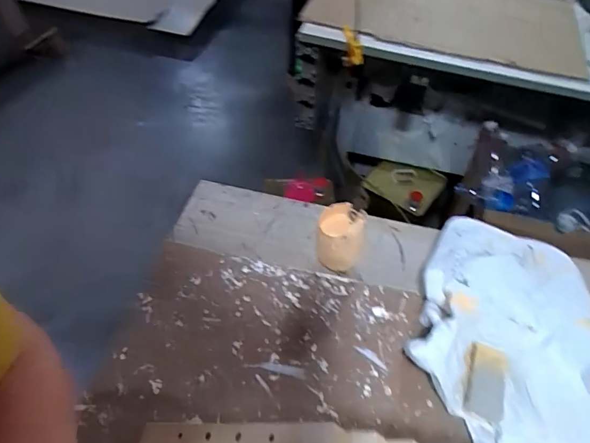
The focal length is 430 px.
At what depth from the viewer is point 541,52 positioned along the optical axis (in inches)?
40.36

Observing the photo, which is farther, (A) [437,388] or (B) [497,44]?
(B) [497,44]

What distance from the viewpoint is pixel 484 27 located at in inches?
42.74

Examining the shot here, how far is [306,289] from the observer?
492 millimetres

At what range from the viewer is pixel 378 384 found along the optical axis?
0.419 meters

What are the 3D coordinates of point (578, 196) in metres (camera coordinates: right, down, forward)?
(0.817, -0.070, 1.176)

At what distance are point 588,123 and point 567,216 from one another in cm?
38.1

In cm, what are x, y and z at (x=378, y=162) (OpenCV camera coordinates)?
(31.2, -21.4, 156.7)

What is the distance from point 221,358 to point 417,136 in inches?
47.32

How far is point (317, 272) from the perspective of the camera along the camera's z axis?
1.662 ft

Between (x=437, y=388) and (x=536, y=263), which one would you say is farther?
(x=536, y=263)

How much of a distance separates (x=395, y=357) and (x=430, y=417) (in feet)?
0.220

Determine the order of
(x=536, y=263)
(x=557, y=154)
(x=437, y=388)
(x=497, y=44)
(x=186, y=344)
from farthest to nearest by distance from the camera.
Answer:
1. (x=557, y=154)
2. (x=497, y=44)
3. (x=536, y=263)
4. (x=186, y=344)
5. (x=437, y=388)

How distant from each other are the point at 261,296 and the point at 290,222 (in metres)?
0.123

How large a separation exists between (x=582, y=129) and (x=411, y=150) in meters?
0.525

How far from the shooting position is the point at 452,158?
1430mm

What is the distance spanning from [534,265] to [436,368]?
0.754ft

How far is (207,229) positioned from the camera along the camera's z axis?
55.9cm

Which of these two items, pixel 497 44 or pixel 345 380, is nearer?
pixel 345 380

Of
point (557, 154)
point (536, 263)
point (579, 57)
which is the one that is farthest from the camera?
point (557, 154)

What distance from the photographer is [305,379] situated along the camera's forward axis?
42.1 cm

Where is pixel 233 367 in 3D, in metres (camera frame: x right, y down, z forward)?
(-0.062, 0.148, 0.429)

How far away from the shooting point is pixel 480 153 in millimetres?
1353
